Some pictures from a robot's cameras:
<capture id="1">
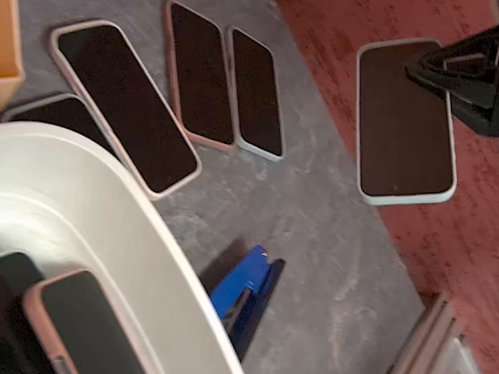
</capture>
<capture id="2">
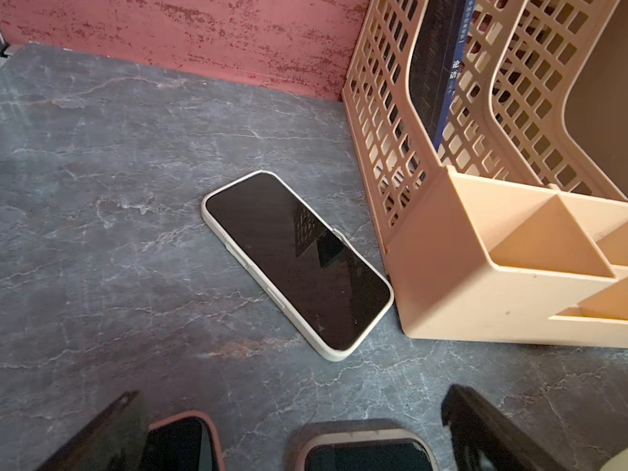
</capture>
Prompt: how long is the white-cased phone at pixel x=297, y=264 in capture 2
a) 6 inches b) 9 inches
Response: a) 6 inches

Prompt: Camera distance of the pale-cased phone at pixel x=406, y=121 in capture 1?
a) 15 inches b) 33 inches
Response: a) 15 inches

